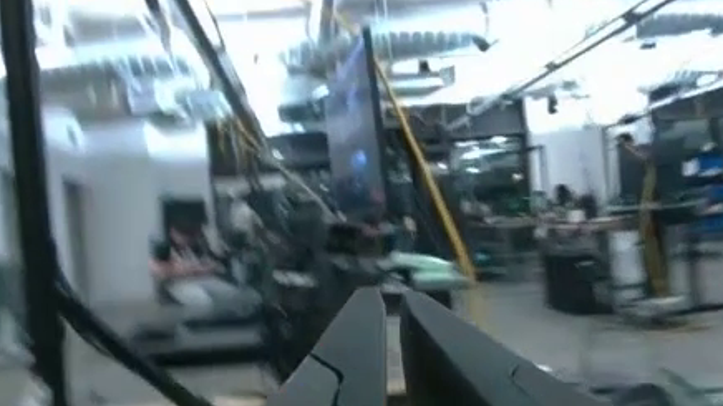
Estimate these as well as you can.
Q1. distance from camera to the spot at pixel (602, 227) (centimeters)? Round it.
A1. 463 cm

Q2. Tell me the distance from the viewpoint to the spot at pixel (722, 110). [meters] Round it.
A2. 4.70 m

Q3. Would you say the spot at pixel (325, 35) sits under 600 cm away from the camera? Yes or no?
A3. yes

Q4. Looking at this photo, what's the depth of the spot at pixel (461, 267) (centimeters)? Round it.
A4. 113 cm

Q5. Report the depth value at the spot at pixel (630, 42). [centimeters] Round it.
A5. 481 cm

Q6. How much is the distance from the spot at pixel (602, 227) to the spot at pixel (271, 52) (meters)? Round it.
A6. 3.11 m

